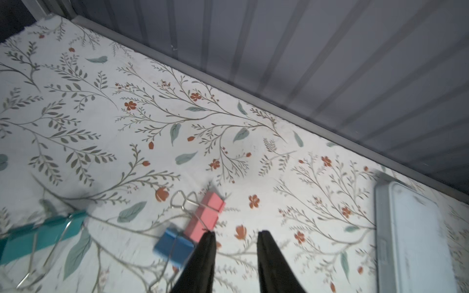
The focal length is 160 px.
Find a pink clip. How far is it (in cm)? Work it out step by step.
Position in the image: (212, 204)
Edges: (195, 211), (215, 223)
Size in the image = √((215 − 195)² + (223 − 211)²) = 23 px
Physical size ≈ 2.8 cm
Depth = focal length × physical size / size in the image = 160 × 2.8 / 23 = 19.5 cm
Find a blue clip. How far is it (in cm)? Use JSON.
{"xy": [173, 245], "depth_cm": 17.3}
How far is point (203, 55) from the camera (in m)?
0.291
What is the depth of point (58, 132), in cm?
19.8
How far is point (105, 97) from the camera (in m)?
0.229
